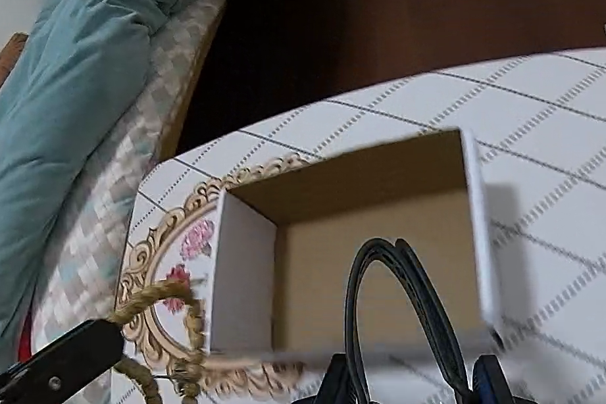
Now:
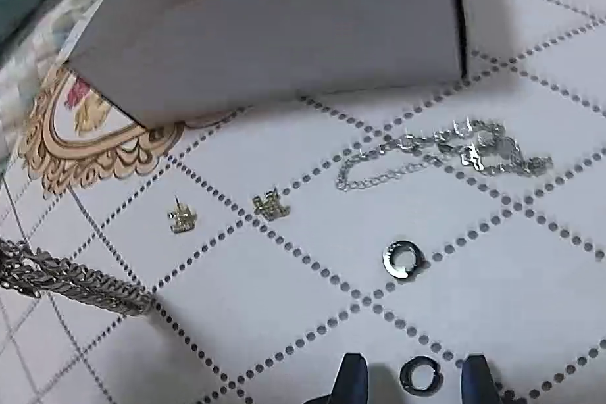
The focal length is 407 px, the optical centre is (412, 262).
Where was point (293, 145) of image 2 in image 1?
[394, 395]
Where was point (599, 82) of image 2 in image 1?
[591, 334]
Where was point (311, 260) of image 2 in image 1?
out of view
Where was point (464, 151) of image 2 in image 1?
hidden
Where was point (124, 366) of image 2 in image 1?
out of view
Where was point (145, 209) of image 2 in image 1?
out of view
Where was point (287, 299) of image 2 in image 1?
out of view
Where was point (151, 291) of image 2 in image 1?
out of view
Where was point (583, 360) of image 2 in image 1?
out of view
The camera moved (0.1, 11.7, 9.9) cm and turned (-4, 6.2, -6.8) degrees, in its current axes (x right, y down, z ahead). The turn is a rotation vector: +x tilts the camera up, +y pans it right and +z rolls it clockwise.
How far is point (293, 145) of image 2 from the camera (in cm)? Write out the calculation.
Match in image 1: (394, 395)
Lens distortion: too large to triangulate
Depth by eye ≈ 16.3 cm
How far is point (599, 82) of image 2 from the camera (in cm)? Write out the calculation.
Match in image 1: (591, 334)
Lens distortion: too large to triangulate
Depth by eye ≈ 14.9 cm
